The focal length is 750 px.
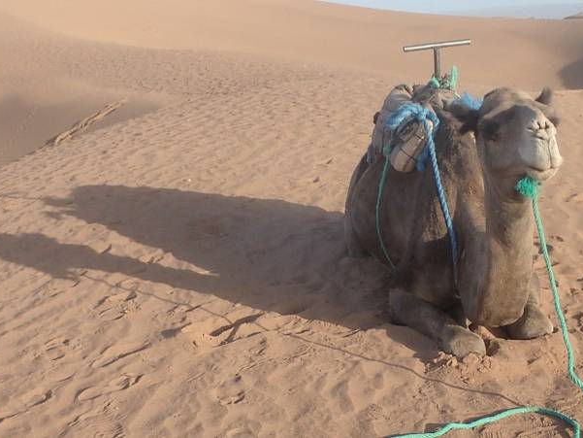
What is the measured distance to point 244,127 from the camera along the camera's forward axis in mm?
10821

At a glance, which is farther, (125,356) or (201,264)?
(201,264)

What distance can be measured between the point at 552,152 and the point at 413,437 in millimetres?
1520

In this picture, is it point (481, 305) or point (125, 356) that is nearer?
point (481, 305)

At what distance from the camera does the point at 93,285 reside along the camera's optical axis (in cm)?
607

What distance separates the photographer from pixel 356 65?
28.1 m

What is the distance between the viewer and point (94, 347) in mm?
5019

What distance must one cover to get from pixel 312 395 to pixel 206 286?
6.30ft

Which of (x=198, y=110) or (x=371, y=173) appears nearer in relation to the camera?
(x=371, y=173)

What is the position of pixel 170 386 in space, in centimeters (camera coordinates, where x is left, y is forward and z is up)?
(72, 441, -98)

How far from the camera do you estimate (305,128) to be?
1056cm

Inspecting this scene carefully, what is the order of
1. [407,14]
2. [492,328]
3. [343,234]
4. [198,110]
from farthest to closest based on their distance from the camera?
[407,14], [198,110], [343,234], [492,328]

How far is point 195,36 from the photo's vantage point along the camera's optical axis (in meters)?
32.5

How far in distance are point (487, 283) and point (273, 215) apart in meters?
3.74

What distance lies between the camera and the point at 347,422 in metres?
3.89

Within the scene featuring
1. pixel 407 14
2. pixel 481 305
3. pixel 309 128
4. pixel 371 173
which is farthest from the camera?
pixel 407 14

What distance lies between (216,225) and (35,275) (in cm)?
173

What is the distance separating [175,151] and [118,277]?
397 cm

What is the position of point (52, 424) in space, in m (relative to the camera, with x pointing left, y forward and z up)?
(1.33, 4.14, -1.14)

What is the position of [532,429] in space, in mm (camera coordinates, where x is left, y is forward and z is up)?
(-1195, 3734, -1046)

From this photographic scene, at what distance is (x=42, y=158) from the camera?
10987 millimetres

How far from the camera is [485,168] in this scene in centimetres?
359

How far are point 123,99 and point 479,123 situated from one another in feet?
43.1
